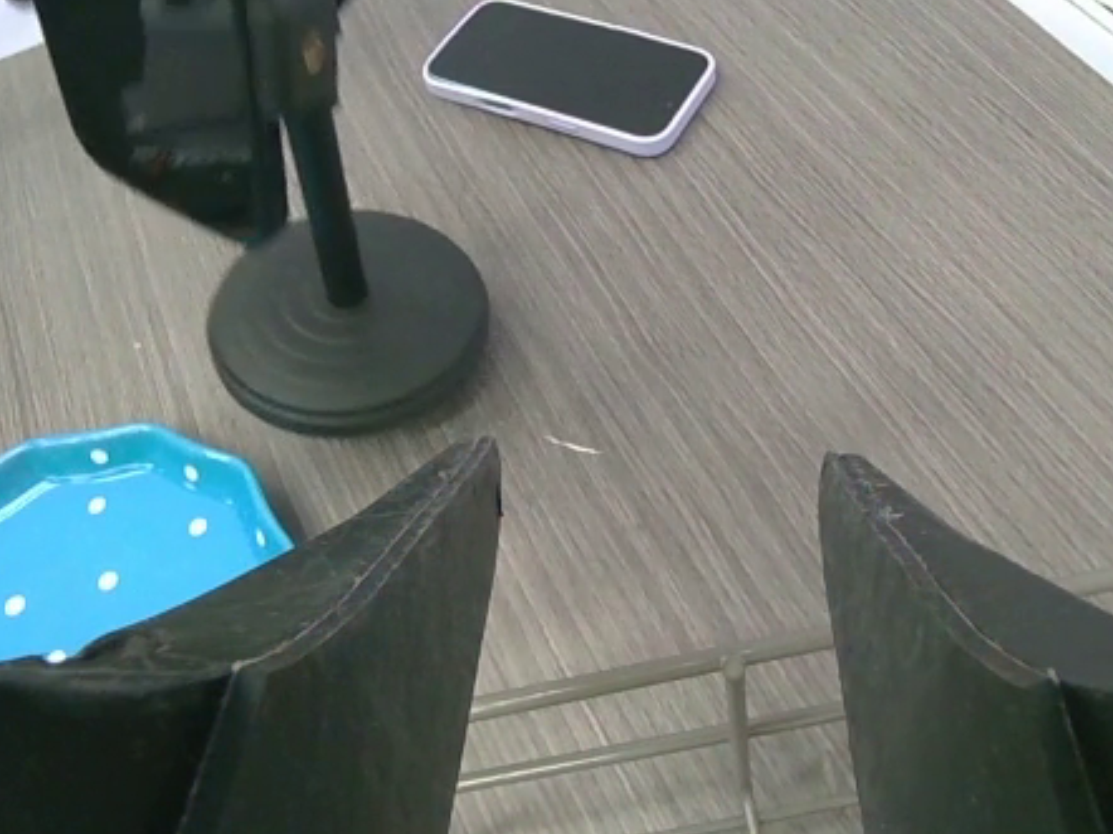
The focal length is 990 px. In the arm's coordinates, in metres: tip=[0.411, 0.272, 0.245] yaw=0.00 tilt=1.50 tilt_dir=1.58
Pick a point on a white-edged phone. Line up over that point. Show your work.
White-edged phone: at (615, 86)
Where the gripper would land: (705, 799)
Offset right in the picture ≈ -0.043 m
Offset up in the picture ≈ 0.342 m
Picture right, in the arm's axes = (cos(yaw), sin(yaw)) = (cos(0.00), sin(0.00)) = (1.000, 0.000)
Picture up, in the arm's axes = (-sin(yaw), cos(yaw)) = (0.000, 1.000)
Move = offset right × picture right + offset up × picture up = -0.043 × (1.000, 0.000) + 0.342 × (0.000, 1.000) = (-0.043, 0.342) m
Goal = tip + move = (0.411, 0.272) + (-0.043, 0.342) = (0.368, 0.614) m
Distance to move = √((-0.043)² + 0.342²) = 0.345 m
Lined up before the move (within 0.02 m)? 0.345 ≥ 0.02, so no
